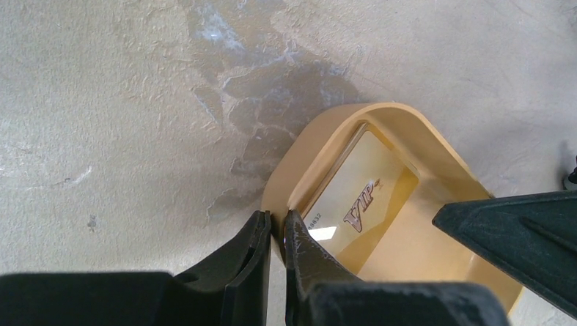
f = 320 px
Is the spot at pixel (463, 29) further away from the camera than the spot at pixel (125, 114)?
(A) Yes (B) No
A
What's the spatial distance between the spot at pixel (4, 312) and the spot at pixel (125, 114)?
(A) 86 millimetres (B) 130 millimetres (C) 57 millimetres
B
How far into the scene is the spot at pixel (152, 196), counting from the camera?
(A) 154 millimetres (B) 227 millimetres
A
the camera and the spot at pixel (511, 79) less than 100 millimetres apart?
(A) No (B) Yes
A
Of the spot at pixel (265, 178) and the spot at pixel (65, 67), which has the smaller depth?
(A) the spot at pixel (65, 67) (B) the spot at pixel (265, 178)
A
Is the spot at pixel (4, 312) less than 70 millimetres away from where the picture was taken?
(A) Yes (B) No
A
